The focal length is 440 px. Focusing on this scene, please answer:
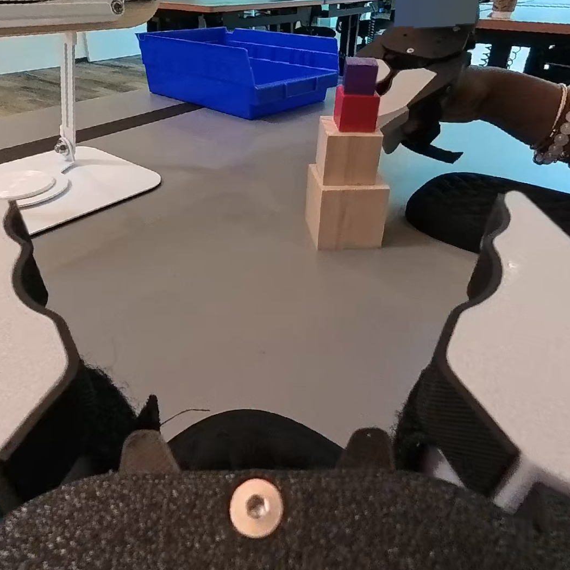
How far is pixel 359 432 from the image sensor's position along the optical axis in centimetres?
6.6

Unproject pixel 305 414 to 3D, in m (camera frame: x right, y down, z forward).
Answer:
(0.008, 0.057, 0.221)

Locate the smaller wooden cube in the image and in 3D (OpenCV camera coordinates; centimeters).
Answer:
[350, 149], at (4.6, -9.8, 30.3)

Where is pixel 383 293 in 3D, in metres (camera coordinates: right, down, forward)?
(0.063, 0.002, 0.296)

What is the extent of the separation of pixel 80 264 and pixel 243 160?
0.784 ft

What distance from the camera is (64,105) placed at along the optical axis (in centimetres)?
40.1

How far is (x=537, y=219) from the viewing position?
0.10 meters

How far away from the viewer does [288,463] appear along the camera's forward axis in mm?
180

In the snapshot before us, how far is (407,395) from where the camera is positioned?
0.23m

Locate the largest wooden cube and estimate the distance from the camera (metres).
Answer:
(347, 215), 0.328 metres

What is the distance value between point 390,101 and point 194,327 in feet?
0.74

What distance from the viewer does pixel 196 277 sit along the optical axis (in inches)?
11.83

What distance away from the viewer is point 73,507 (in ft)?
0.18

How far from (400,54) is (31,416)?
1.233 ft

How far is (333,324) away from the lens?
0.27 meters

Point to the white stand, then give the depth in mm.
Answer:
[52, 190], 380 mm

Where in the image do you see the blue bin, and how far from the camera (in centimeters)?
[233, 77], 58.4 centimeters
